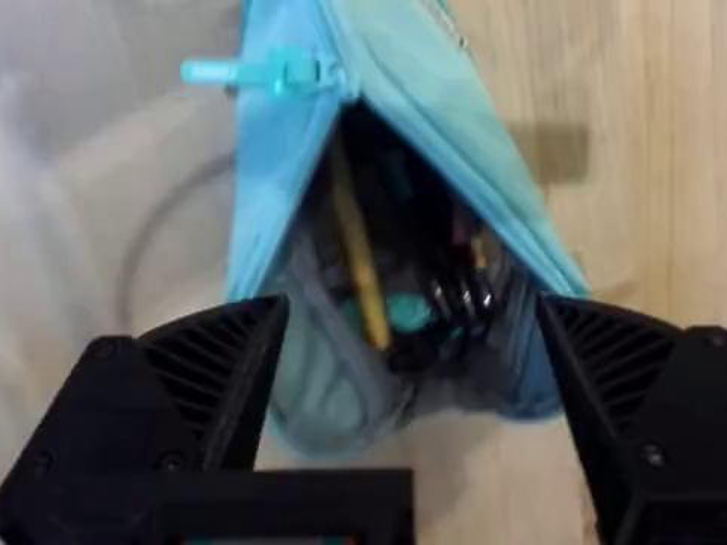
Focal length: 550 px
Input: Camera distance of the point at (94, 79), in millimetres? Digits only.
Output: 261
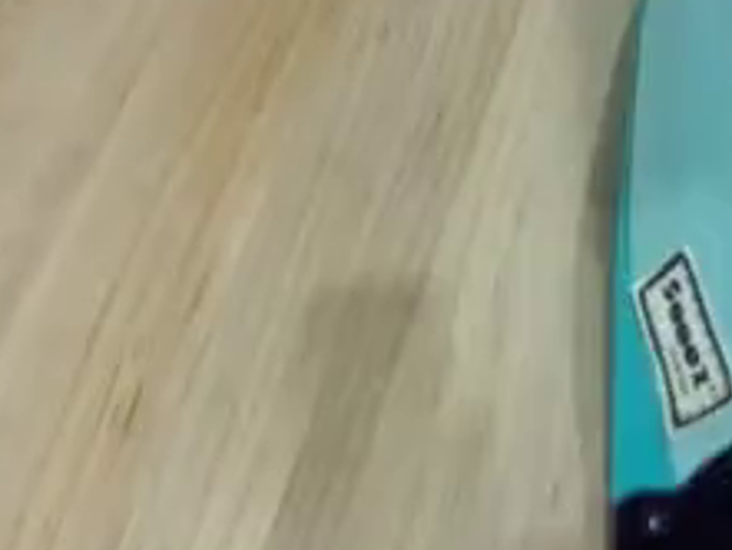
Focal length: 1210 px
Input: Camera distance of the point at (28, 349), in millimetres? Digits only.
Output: 301
